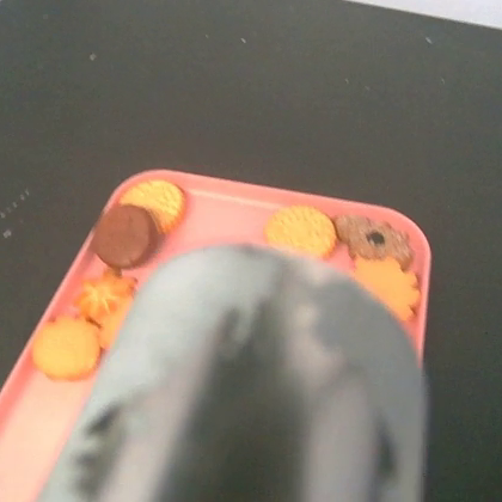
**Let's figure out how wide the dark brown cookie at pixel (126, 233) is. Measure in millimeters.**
~44 mm

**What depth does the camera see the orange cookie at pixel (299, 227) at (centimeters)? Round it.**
~34 cm

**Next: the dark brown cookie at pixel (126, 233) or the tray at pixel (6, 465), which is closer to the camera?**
the tray

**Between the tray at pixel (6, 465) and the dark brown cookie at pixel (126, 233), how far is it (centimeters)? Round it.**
~15 cm

